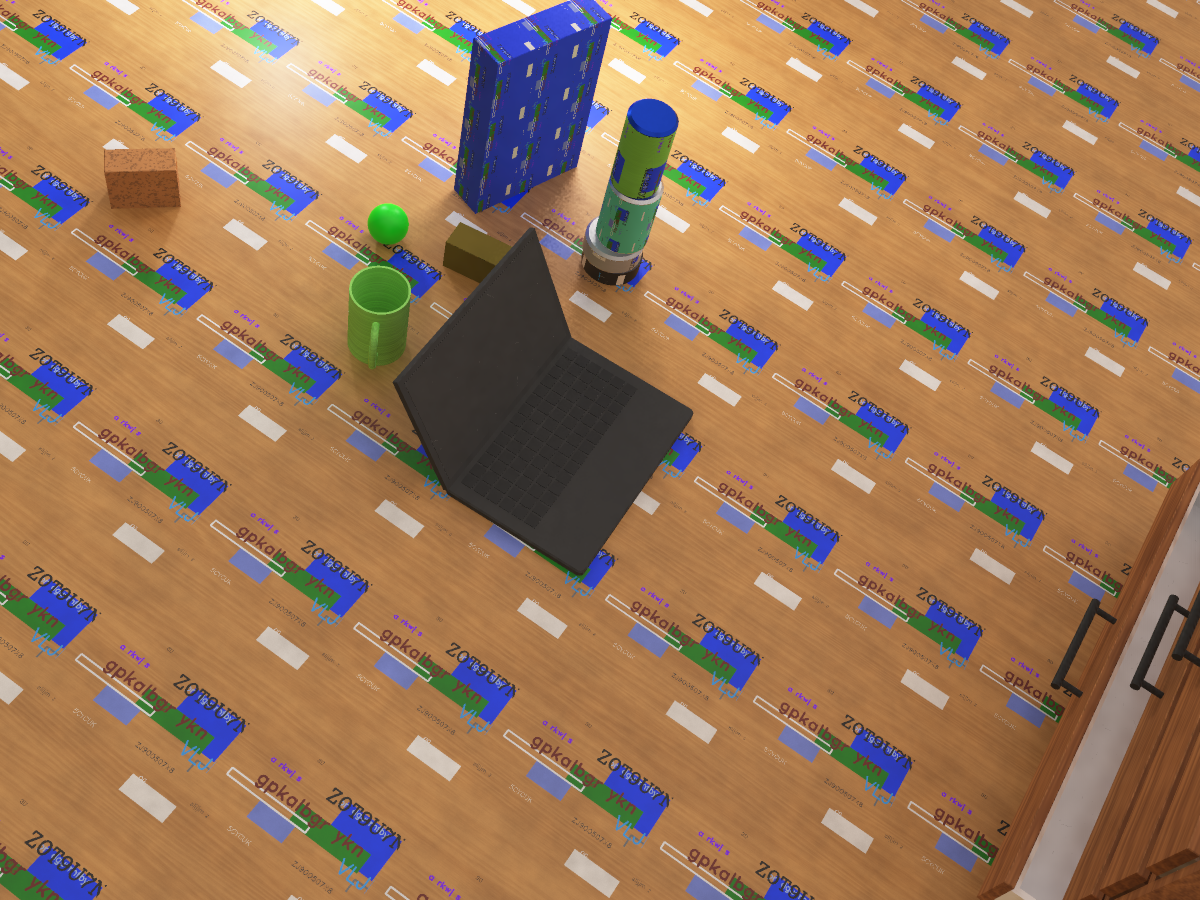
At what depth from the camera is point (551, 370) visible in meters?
1.791

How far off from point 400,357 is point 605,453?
303 millimetres

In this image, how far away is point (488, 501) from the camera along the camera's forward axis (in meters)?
1.671

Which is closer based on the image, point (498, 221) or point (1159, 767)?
point (1159, 767)

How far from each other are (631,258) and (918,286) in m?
0.466

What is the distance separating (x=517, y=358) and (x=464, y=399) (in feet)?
0.369

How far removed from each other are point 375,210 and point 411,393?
382mm

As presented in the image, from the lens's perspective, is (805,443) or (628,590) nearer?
(628,590)

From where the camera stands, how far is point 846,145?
2139 mm

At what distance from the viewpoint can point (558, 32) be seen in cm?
173.4

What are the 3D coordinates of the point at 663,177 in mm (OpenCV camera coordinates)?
(97, -415, 2030)

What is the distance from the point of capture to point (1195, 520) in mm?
1747

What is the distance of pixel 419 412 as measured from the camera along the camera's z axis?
158.8 cm

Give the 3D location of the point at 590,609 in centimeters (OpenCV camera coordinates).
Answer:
(-1.2, 19.6, 163.3)

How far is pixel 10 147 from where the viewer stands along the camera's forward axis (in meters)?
1.836

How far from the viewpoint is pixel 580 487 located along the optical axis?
1.706 metres

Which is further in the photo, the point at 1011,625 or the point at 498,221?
the point at 498,221
